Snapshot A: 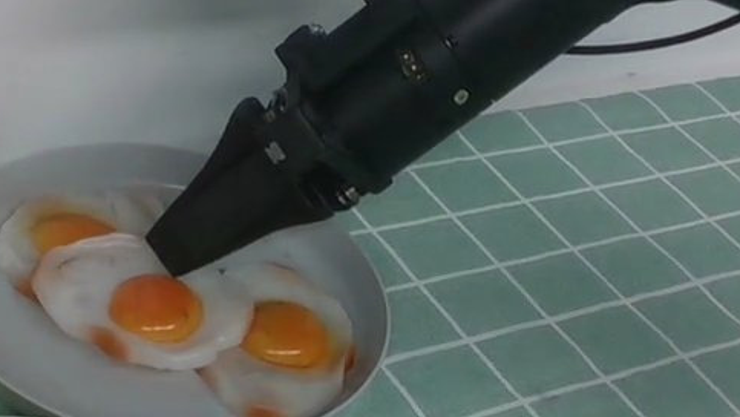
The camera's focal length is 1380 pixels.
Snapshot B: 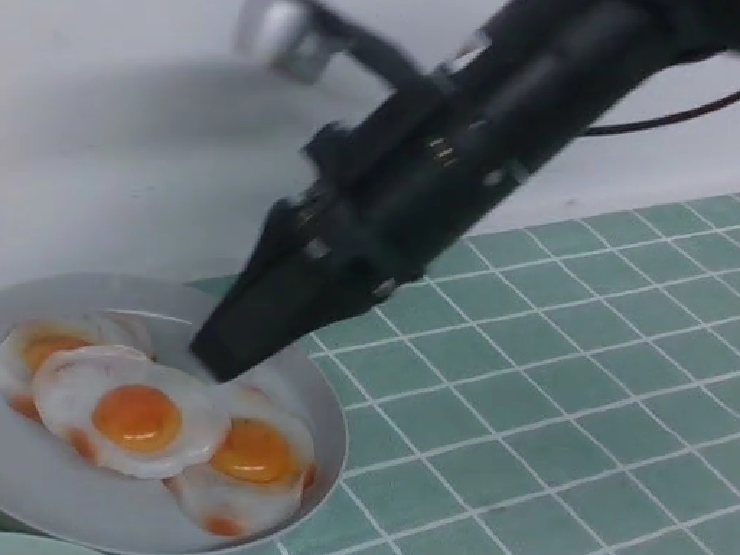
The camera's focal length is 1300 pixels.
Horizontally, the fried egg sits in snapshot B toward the left.
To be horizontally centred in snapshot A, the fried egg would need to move right.
